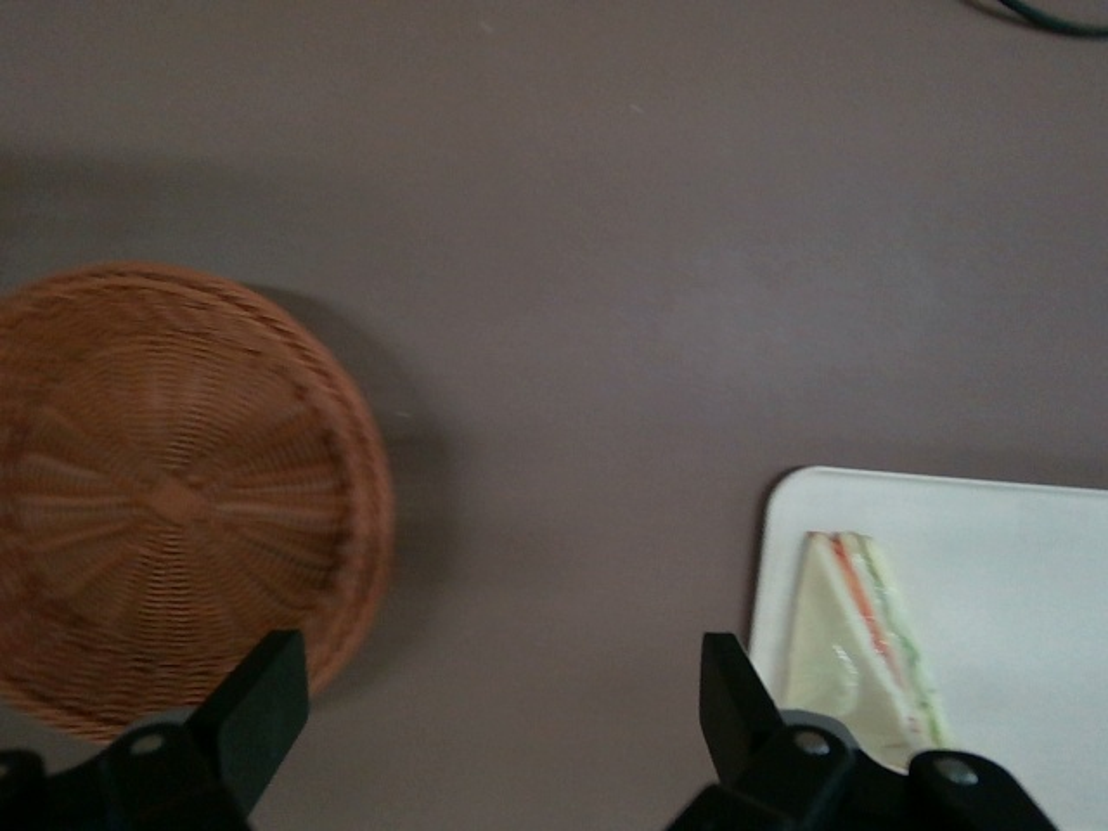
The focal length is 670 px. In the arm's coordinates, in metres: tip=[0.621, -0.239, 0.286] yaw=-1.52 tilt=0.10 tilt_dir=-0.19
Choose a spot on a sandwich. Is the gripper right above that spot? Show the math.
Sandwich: at (859, 644)
Going straight down, the gripper lands at: (528, 471)
Error right in the picture ≈ 0.227 m
Error up in the picture ≈ -0.124 m
Picture right, in the arm's axes = (cos(yaw), sin(yaw)) = (cos(-1.52), sin(-1.52)) = (0.051, -0.999)
Picture up, in the arm's axes = (-sin(yaw), cos(yaw)) = (0.999, 0.051)
Move = error right × picture right + error up × picture up = 0.227 × (0.051, -0.999) + (-0.124) × (0.999, 0.051) = (-0.112, -0.233) m
Goal = tip + move = (0.621, -0.239) + (-0.112, -0.233) = (0.509, -0.472) m
Length of the move = √((-0.112)² + (-0.233)²) = 0.259 m
Lined up (within 0.02 m)? 0.259 ≥ 0.02, so no
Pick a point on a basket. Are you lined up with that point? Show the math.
Basket: at (165, 496)
Going straight down, the gripper lands at: (528, 471)
Error right in the picture ≈ -0.235 m
Error up in the picture ≈ -0.011 m
Picture right, in the arm's axes = (cos(yaw), sin(yaw)) = (cos(-1.52), sin(-1.52)) = (0.051, -0.999)
Picture up, in the arm's axes = (-sin(yaw), cos(yaw)) = (0.999, 0.051)
Move = error right × picture right + error up × picture up = -0.235 × (0.051, -0.999) + (-0.011) × (0.999, 0.051) = (-0.023, 0.234) m
Goal = tip + move = (0.621, -0.239) + (-0.023, 0.234) = (0.598, -0.005) m
Length of the move = √((-0.023)² + 0.234²) = 0.235 m
Lined up (within 0.02 m)? 0.235 ≥ 0.02, so no
